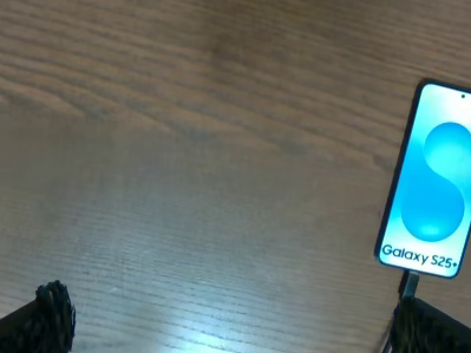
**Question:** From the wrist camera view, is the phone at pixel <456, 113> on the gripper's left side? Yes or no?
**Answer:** No.

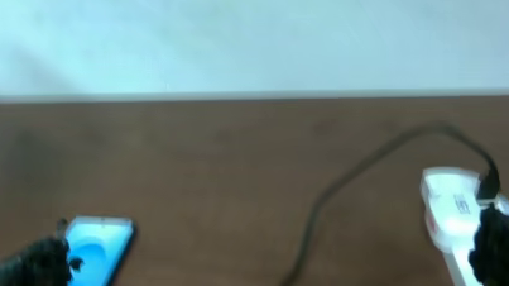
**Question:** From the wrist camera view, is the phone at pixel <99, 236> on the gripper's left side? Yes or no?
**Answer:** Yes.

